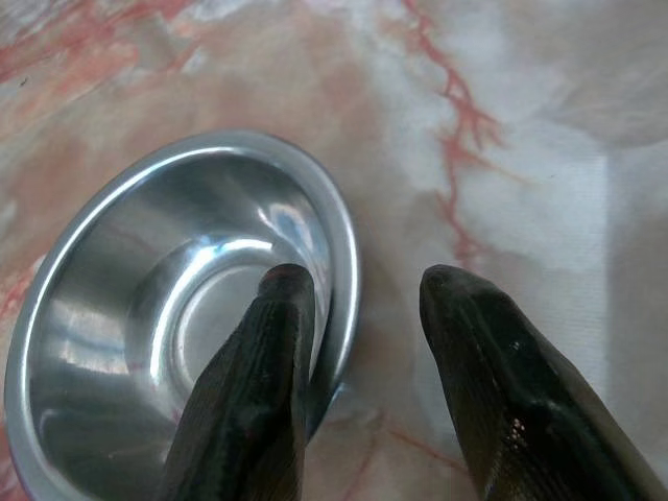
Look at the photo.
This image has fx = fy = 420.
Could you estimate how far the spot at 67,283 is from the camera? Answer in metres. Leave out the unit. 0.146
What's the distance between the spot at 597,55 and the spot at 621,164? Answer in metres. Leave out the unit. 0.049
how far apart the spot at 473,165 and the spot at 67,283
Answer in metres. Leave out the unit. 0.150
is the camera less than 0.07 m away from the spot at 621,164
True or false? false
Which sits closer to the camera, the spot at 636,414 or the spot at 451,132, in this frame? spot at 636,414
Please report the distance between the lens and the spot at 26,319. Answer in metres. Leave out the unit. 0.140
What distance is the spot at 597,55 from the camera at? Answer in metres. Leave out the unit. 0.153
